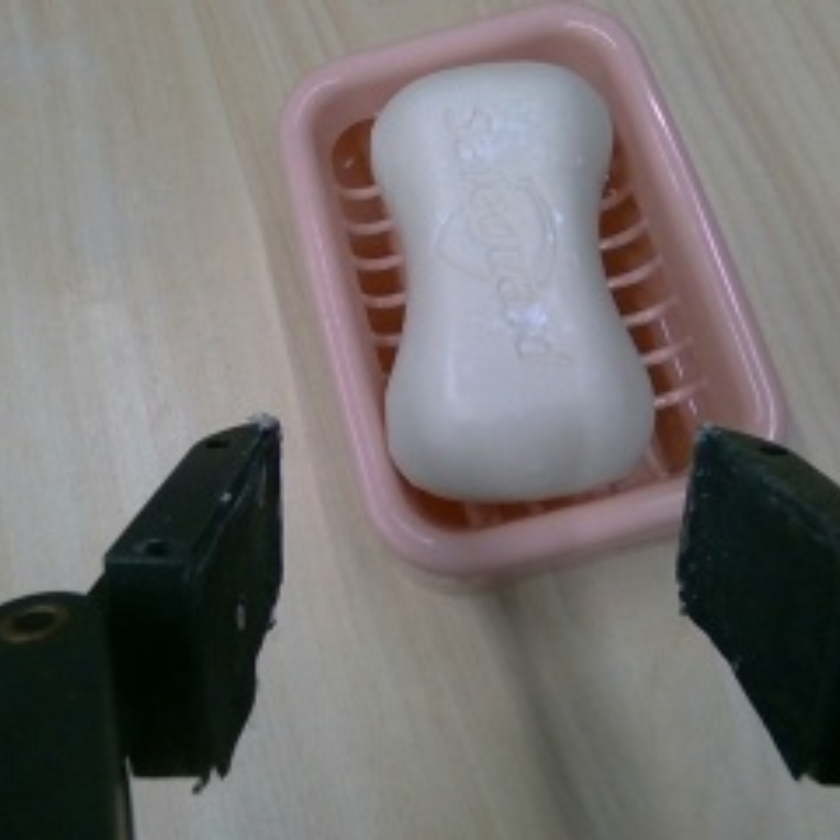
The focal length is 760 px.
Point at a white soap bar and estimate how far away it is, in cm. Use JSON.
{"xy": [519, 386], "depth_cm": 13.1}
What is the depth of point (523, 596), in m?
0.170
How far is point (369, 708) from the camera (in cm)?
16.7
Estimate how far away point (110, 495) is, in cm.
18.5
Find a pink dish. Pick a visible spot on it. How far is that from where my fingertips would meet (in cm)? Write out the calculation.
Where the fingertips would meet: at (467, 478), depth ≈ 11.2 cm
Pink dish: at (463, 540), depth ≈ 14.2 cm
Ahead = object depth − fingertip depth = 14.2 − 11.2 = 3.0 cm
Right of the fingertips ≈ 0.2 cm
Down from the fingertips ≈ 1.4 cm
Distance = √(ahead² + right² + down²) = √(3.0² + 0.2² + 1.4²) = 3.3 cm
